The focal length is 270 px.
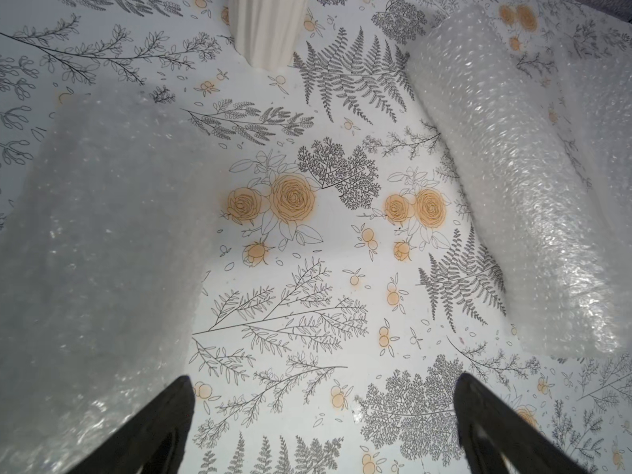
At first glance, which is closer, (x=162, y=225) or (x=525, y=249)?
(x=162, y=225)

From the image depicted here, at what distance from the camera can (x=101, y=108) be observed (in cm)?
12.5

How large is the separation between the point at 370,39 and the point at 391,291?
248mm

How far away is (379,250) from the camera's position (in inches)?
9.96

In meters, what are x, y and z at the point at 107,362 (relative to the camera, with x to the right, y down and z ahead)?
(-0.093, 0.053, 0.120)

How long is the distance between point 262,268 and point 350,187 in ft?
0.35

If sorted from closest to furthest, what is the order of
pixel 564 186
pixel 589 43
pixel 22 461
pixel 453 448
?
pixel 22 461 < pixel 564 186 < pixel 453 448 < pixel 589 43

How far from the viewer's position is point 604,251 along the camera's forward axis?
0.22m

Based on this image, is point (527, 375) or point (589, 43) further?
point (589, 43)

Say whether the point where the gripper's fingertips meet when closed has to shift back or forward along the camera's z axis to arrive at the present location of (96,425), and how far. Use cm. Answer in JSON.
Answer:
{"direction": "forward", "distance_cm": 2.1}

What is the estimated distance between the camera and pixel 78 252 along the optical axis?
0.12 metres

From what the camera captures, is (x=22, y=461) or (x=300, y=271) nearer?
(x=22, y=461)

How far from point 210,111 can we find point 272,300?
155 millimetres

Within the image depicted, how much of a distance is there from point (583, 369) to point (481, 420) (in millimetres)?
377

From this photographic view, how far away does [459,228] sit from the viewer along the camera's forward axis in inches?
11.25

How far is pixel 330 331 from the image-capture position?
229 millimetres

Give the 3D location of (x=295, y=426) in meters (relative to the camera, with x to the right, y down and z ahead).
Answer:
(-0.016, 0.140, 0.211)

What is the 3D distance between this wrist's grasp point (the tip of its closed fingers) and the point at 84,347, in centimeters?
10.4

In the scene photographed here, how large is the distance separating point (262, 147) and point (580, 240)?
0.921ft

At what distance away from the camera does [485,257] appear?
0.29 m

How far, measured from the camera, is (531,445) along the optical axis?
0.202 ft

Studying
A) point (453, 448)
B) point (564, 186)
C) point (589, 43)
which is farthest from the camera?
point (589, 43)

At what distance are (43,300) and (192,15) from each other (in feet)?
0.76

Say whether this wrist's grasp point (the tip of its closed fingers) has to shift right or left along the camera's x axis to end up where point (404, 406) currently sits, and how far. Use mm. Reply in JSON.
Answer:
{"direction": "right", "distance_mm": 78}

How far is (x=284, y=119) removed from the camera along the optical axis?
242mm

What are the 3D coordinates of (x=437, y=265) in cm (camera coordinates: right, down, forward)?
(12.5, 2.8, 27.1)

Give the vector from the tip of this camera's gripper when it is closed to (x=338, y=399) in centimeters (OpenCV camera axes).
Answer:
(1.7, 7.7, 12.8)
